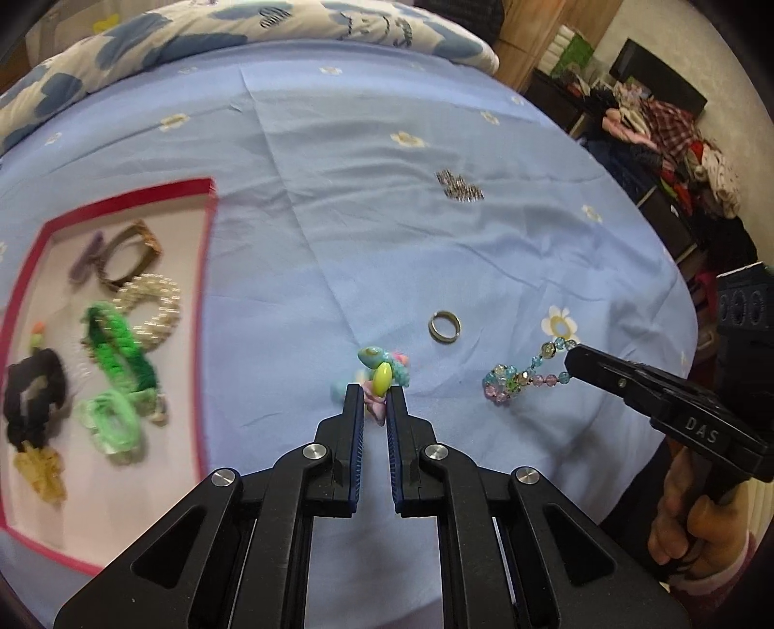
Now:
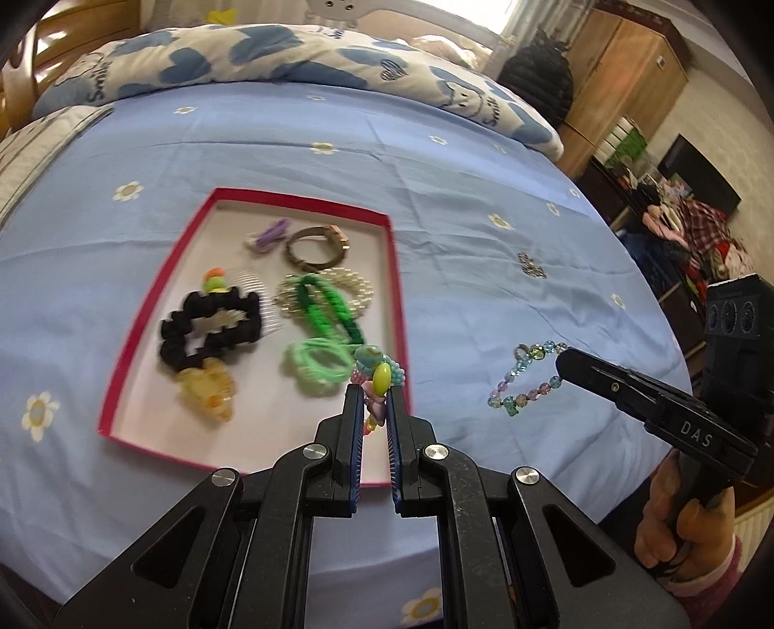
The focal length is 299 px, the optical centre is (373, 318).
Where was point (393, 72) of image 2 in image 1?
[275, 17]
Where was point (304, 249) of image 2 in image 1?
[120, 260]
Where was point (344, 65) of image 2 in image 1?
[217, 26]
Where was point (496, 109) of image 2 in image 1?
[407, 28]
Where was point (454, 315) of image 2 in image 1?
[317, 292]
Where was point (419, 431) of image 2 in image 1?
on the gripper
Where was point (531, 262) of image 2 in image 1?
[458, 182]
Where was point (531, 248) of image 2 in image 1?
[458, 164]
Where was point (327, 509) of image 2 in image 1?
on the gripper
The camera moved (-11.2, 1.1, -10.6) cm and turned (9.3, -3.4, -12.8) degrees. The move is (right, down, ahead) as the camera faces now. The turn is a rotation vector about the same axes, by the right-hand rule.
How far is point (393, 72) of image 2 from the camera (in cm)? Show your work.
Same point in image 1: (275, 17)
Lens distortion: too large to triangulate
Depth ≈ 66.5 cm
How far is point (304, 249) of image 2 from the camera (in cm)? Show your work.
Same point in image 1: (120, 260)
Lens distortion: too large to triangulate
Depth ≈ 30.2 cm
